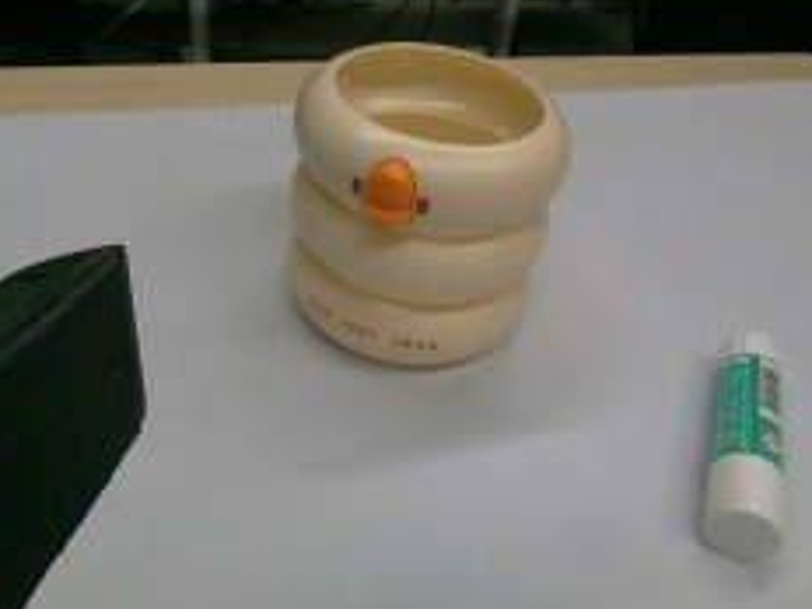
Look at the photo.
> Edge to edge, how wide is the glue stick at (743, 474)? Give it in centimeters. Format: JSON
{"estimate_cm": 2.5}
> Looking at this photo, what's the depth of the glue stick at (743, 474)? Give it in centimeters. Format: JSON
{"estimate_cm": 26.4}
